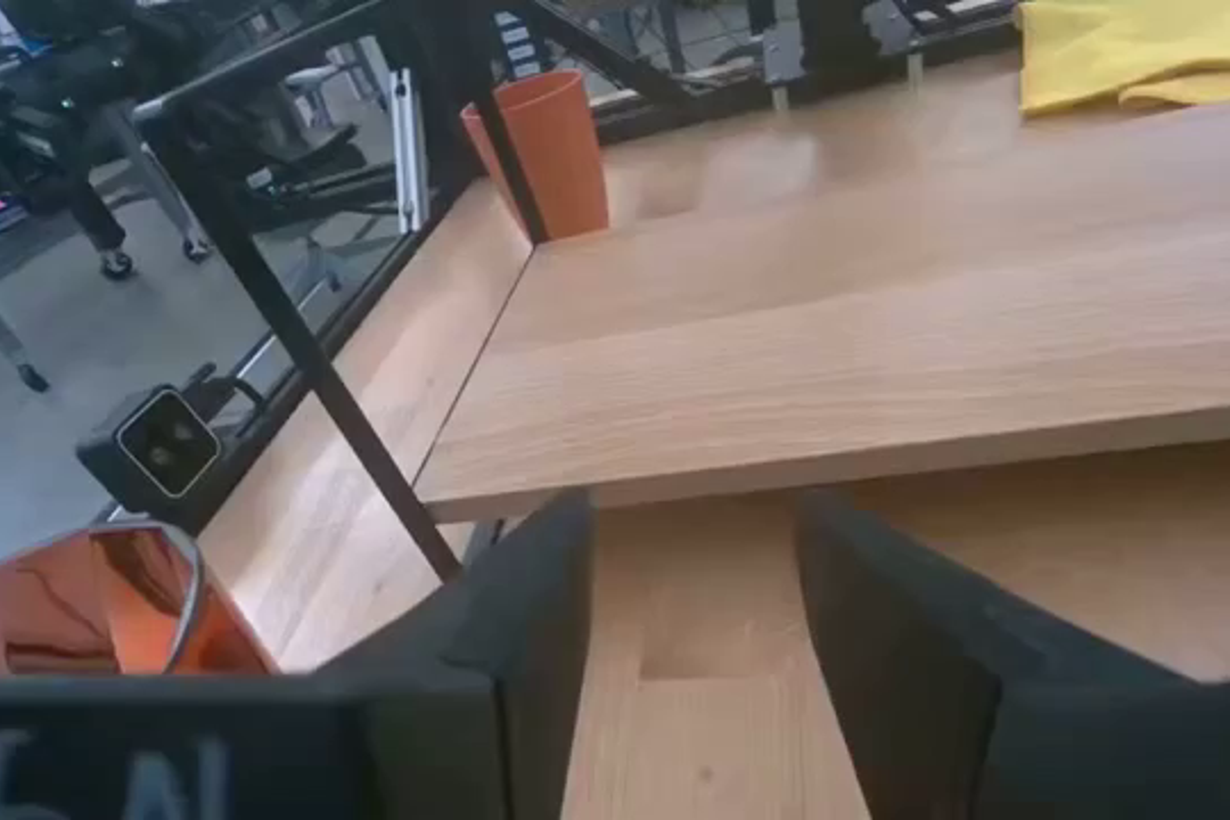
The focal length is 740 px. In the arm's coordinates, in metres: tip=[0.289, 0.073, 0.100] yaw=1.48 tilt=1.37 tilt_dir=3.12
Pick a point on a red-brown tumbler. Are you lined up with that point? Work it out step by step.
Red-brown tumbler: at (101, 602)
Going straight down, the gripper lands at: (781, 776)
Error right in the image ≈ -0.136 m
Error up in the image ≈ 0.030 m
Image right, in the arm's axes = (cos(yaw), sin(yaw)) = (cos(1.48), sin(1.48)) = (0.091, 0.996)
Image up, in the arm's axes = (-sin(yaw), cos(yaw)) = (-0.996, 0.091)
Move = error right × image right + error up × image up = -0.136 × (0.091, 0.996) + 0.030 × (-0.996, 0.091) = (-0.042, -0.133) m
Goal = tip + move = (0.289, 0.073) + (-0.042, -0.133) = (0.247, -0.060) m
Length of the move = √((-0.042)² + (-0.133)²) = 0.139 m
Lined up (within 0.02 m)? 0.139 ≥ 0.02, so no
